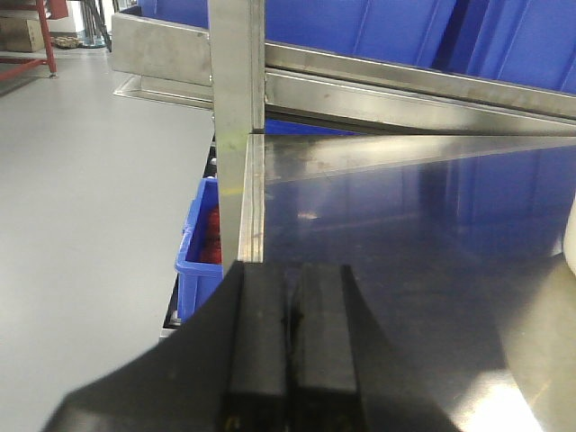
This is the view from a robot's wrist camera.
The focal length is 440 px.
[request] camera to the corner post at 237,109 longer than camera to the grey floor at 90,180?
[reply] no
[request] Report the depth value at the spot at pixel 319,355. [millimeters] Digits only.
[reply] 80
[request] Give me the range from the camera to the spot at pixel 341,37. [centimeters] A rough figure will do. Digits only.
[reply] 65
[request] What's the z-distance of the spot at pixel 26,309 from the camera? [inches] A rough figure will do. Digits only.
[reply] 52
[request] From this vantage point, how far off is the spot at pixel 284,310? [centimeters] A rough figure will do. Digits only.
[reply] 10
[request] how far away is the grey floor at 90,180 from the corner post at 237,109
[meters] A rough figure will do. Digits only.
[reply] 1.54
